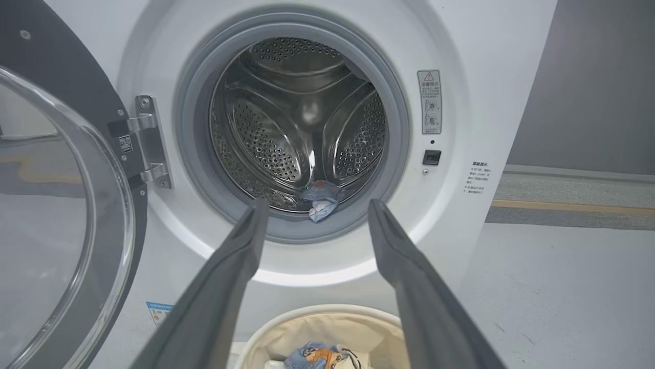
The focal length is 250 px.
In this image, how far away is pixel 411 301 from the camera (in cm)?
6.8

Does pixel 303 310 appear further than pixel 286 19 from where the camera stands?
Yes

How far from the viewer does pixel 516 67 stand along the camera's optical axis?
0.29m

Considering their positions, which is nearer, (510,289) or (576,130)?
(510,289)

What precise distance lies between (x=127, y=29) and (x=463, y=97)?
0.42m

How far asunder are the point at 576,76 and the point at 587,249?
0.78m

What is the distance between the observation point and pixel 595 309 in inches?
27.82

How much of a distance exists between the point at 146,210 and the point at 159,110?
0.476ft

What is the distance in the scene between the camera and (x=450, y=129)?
0.34 m

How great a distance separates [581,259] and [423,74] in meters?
1.15

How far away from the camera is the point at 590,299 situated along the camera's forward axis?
746 millimetres

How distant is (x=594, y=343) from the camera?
608 millimetres

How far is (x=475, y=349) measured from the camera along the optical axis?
0.05 m

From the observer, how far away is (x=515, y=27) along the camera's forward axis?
0.27 metres

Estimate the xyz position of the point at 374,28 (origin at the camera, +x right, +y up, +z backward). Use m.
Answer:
(0.058, 0.180, -0.297)

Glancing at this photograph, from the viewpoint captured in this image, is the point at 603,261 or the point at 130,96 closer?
the point at 130,96

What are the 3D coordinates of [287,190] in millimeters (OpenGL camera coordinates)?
(-76, -24, -498)

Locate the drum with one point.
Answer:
(310,130)
